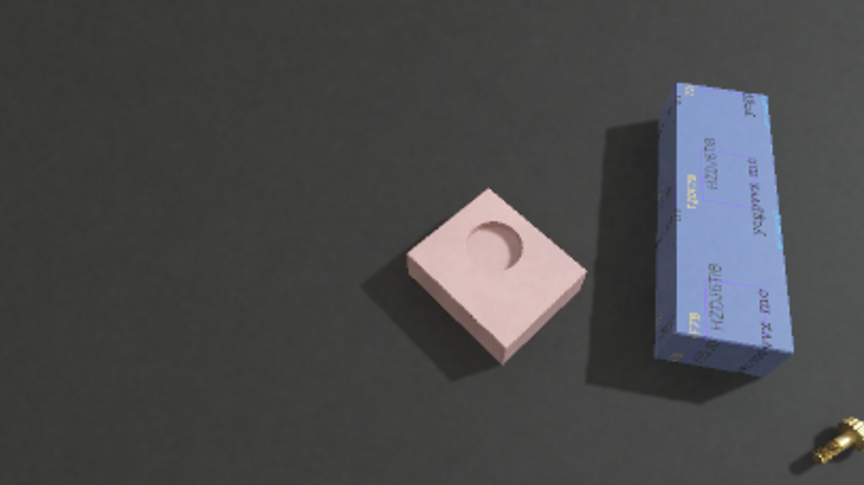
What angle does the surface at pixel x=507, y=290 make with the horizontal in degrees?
0
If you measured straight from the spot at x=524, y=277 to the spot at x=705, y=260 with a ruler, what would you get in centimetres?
9
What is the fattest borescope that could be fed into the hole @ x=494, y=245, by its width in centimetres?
3
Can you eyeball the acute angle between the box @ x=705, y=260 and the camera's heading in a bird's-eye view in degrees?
14
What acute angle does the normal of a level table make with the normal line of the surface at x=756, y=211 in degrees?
0
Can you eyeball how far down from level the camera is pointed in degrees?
60
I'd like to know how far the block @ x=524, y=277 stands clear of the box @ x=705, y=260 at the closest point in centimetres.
4
